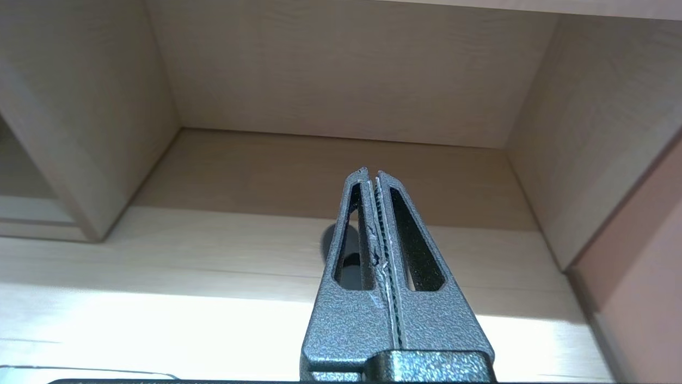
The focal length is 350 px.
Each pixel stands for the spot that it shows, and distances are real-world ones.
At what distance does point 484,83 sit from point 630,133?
475 mm

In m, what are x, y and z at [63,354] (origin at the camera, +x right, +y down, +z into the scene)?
(-0.553, 0.325, 0.700)

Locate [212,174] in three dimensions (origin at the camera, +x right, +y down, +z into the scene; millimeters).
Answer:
(-400, -54, 1097)

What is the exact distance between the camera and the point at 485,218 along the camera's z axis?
1.001m

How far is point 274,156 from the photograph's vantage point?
46.15 inches

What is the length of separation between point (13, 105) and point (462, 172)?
1113 mm

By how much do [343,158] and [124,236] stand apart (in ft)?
2.192

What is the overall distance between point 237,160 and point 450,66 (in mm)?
728

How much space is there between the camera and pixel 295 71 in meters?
1.107

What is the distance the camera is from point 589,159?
0.798m

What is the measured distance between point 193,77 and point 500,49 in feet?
3.117

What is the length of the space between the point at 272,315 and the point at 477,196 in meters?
0.686

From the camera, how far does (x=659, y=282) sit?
61.8cm

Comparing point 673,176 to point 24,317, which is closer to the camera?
point 673,176

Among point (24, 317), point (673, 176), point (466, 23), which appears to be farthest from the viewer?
point (466, 23)

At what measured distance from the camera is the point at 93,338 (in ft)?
2.380

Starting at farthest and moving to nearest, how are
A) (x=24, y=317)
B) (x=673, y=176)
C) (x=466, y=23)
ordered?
(x=466, y=23) → (x=24, y=317) → (x=673, y=176)

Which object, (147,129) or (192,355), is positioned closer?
(192,355)

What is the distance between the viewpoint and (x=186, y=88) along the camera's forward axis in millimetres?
1171

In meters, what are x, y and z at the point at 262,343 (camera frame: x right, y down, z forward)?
(-0.164, 0.316, 0.730)

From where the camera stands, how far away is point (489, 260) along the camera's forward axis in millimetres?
898

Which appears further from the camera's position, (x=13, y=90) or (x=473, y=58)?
(x=473, y=58)

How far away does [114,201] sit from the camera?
0.927m
